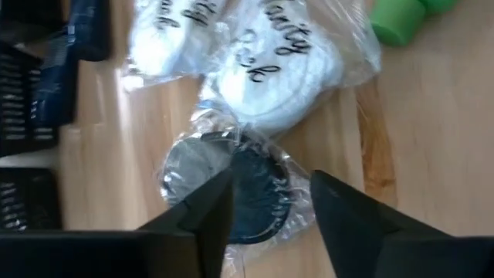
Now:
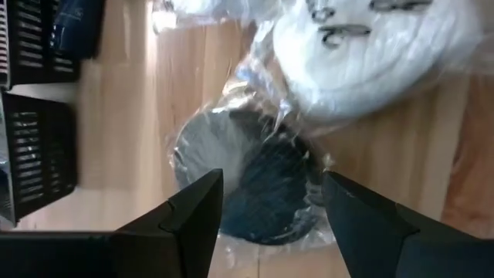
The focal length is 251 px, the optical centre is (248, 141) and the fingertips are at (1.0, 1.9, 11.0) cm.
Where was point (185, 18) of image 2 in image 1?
[149, 79]
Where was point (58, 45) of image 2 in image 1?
[39, 116]
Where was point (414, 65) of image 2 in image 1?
[311, 88]
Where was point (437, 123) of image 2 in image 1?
[343, 120]
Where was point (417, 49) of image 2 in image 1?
[310, 76]
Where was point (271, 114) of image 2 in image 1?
[232, 132]
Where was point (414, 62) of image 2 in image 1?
[310, 85]
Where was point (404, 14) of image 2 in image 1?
[297, 55]
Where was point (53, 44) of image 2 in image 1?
[35, 116]
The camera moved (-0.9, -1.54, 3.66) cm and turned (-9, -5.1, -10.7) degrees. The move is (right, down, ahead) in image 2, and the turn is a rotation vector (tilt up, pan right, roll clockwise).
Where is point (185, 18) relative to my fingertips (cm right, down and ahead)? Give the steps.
In image 1: (149, 79)
Lens distortion: small
Without the rotation = (149, 79) rotated by (9, 5.1, 10.7) degrees = (186, 22)
Disparity in y = 22 - 18 = 4 px, too small to triangulate
Depth ≈ 14.6 cm
Right of the camera = (x - centre x) × depth / focal length = (185 - 248) × 14.6 / 251 = -3.7 cm
Down from the camera = (y - centre y) × depth / focal length = (18 - 141) × 14.6 / 251 = -7.2 cm
From the fingertips = (right, down, depth) - fingertips = (-3.7, -7.2, 14.6) - (1.0, 1.9, 11.0) = (-4.7, -9.1, 3.6) cm
Between the fingers? no
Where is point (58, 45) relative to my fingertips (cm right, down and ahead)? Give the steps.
In image 1: (39, 116)
Lens distortion: small
Without the rotation = (39, 116) rotated by (9, 5.1, 10.7) degrees = (78, 43)
Disparity in x = 78 - 58 = 20 px
Pixels from centre = 78 - 248 = -170 px
Depth = (focal length × move right - pixels from centre × move ahead) / disparity = (251 × (-0.9) - (-170) × 3.66) / 20 = (-225.9 - (-622.2)) / 20 = 396.3 / 20 = 19.8 cm
Right of the camera ≈ -15.3 cm
Down from the camera ≈ -7.7 cm
From the fingertips = (right, down, depth) - fingertips = (-15.3, -7.7, 19.8) - (1.0, 1.9, 11.0) = (-16.3, -9.6, 8.8) cm
Between the fingers? no
